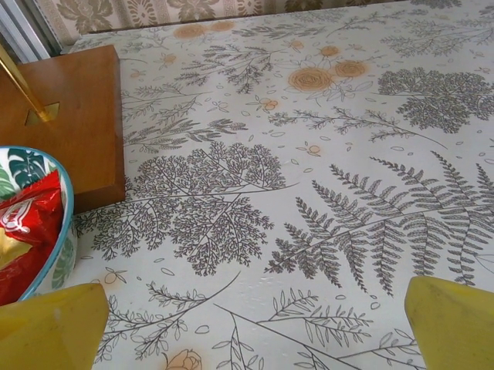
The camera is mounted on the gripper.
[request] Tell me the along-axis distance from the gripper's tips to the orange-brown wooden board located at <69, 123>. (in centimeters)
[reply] Roughly 17.1 cm.
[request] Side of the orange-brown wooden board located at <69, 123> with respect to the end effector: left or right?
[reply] Should be left.
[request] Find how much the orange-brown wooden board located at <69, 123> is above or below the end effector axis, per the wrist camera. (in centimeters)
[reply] Go 1.1 cm up.
